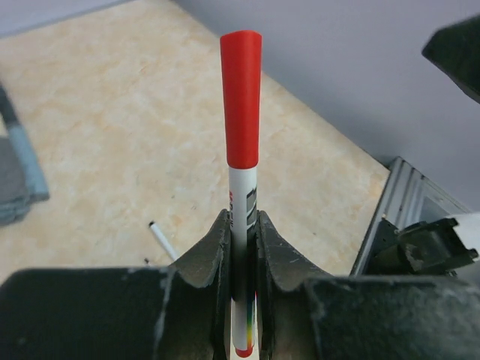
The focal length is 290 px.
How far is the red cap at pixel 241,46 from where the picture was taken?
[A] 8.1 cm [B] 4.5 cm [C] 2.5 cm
A
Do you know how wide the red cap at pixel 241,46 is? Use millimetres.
11 mm
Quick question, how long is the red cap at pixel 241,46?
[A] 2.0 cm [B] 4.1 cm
B
